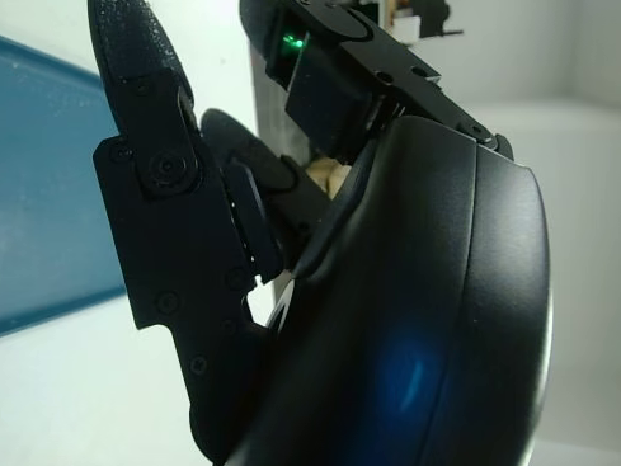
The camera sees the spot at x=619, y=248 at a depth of 334.1cm.
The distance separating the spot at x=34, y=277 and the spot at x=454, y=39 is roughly 420.6cm.
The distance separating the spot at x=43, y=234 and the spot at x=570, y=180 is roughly 394.7cm.
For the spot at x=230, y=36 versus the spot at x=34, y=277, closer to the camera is the spot at x=34, y=277.
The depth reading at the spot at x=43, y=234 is 24.2cm.
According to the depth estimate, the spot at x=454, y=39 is 365.8cm from the camera.
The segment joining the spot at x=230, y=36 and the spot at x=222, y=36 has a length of 2.0cm.
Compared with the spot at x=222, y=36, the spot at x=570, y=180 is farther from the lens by 289.7cm.
